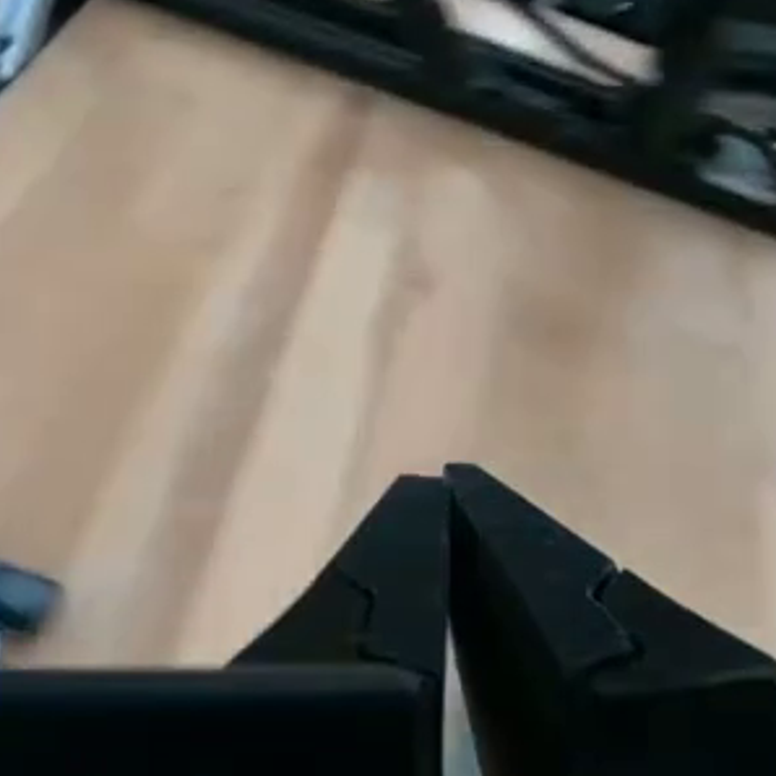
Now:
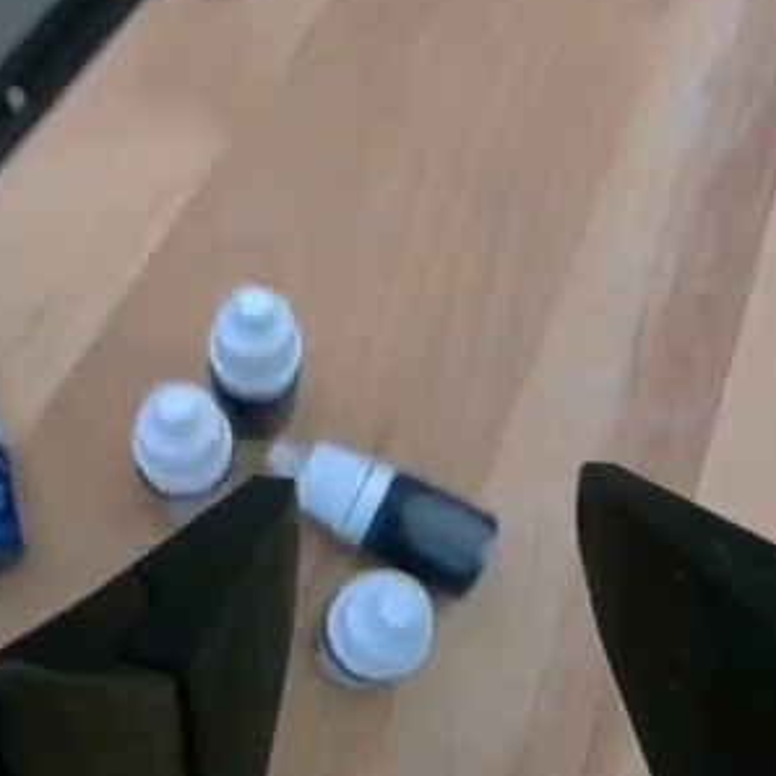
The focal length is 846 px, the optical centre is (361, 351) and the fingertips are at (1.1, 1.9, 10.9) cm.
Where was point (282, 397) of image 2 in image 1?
out of view
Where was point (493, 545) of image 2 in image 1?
[59, 598]
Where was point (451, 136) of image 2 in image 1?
[59, 343]
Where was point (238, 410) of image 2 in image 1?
out of view
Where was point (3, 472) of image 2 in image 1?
out of view
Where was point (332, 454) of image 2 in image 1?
out of view
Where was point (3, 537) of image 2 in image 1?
out of view
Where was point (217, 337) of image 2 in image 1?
out of view
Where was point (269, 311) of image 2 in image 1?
out of view
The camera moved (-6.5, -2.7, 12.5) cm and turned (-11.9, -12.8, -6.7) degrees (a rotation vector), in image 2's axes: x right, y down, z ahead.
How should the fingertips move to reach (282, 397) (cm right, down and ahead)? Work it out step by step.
In image 1: out of view, so can't triangulate
Depth by eye ≈ 16.8 cm
Right of the camera = (x - centre x) × depth / focal length = (282 - 361) × 16.8 / 846 = -1.6 cm
Down from the camera = (y - centre y) × depth / focal length = (397 - 351) × 16.8 / 846 = 0.9 cm
Offset = (right, down, depth) - fingertips = (-1.6, 0.9, 16.8) - (1.1, 1.9, 10.9) = (-2.7, -1.0, 5.9) cm
If I closed now, would that point be between the fingertips? no
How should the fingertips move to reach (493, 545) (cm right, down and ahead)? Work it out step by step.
In image 1: (59, 598)
Lens distortion: small
With the camera's turn undone = (59, 598) rotated by (11.9, 12.8, 6.7) degrees = (252, 385)
Shift in x = 252 - 493 = -241 px
Pixels from centre = 252 - 361 = -109 px
Depth = (focal length × move right - pixels from centre × move ahead) / shift = (846 × (-6.5) - (-109) × 12.5) / (-241) = (-5499 - (-1362.5)) / (-241) = -4136.5 / (-241) = 17.2 cm
Right of the camera = (x - centre x) × depth / focal length = (493 - 361) × 17.2 / 846 = 2.7 cm
Down from the camera = (y - centre y) × depth / focal length = (545 - 351) × 17.2 / 846 = 3.9 cm
Offset = (right, down, depth) - fingertips = (2.7, 3.9, 17.2) - (1.1, 1.9, 10.9) = (1.6, 2.0, 6.3) cm
If I closed now, would that point be between the fingertips? no
